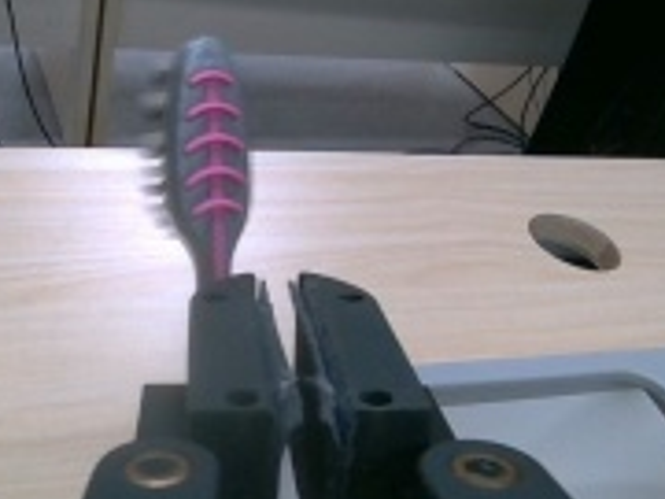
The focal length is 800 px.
Looking at the spot at (452, 46) and the spot at (60, 42), what sits nearer the lens is the spot at (60, 42).
Between the spot at (567, 234) and the spot at (131, 116), the one closer to the camera is the spot at (567, 234).
Along the camera's viewing axis, the spot at (97, 123) is 1.51 m out.
The spot at (38, 83) has a depth from the camera of 1.41 m.
Along the camera's viewing axis, the spot at (563, 127) is 1.55 m out.
As the crow flies, the spot at (452, 46) to the spot at (563, 127) is 0.35 m.
